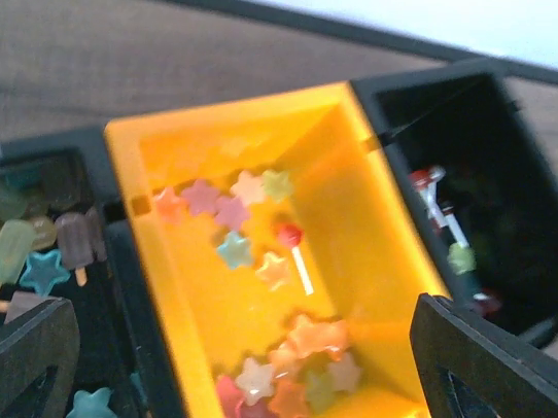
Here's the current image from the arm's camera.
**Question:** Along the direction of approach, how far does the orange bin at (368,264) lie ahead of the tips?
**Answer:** 9.6 cm forward.

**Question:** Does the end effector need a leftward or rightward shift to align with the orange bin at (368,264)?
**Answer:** Right, I think.

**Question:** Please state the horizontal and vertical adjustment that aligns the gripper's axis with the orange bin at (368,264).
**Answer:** You'd move 6.3 cm right and 5.6 cm down.

